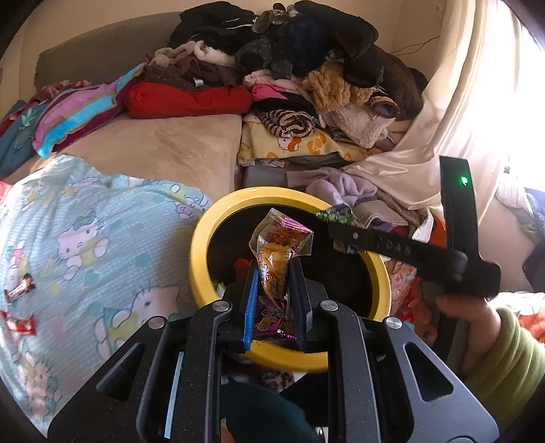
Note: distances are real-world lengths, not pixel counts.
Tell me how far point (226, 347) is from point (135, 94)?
85.6 cm

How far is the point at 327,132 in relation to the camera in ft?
2.781

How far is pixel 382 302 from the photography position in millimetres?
233

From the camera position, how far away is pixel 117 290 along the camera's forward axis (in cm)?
18.7

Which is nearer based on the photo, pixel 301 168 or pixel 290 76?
pixel 290 76

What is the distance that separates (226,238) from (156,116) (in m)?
0.633

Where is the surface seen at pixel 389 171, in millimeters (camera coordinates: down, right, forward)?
(-180, 469, 733)

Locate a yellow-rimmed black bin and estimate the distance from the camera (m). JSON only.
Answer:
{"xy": [201, 245], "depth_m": 0.215}

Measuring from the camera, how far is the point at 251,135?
0.800m

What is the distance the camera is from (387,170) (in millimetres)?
737

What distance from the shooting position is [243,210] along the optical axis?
307 millimetres

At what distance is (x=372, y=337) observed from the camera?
0.061 m

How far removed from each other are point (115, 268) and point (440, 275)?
0.335 metres

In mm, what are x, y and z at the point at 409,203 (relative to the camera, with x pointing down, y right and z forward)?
(-50, 499, 642)

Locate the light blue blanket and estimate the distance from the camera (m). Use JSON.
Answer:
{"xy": [102, 239], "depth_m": 0.227}

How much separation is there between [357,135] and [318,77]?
0.280 meters

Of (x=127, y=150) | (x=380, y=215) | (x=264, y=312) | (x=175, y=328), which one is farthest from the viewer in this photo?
(x=380, y=215)

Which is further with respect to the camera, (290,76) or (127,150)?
(290,76)

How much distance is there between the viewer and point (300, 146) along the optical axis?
827 mm

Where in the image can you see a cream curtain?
[460, 119]
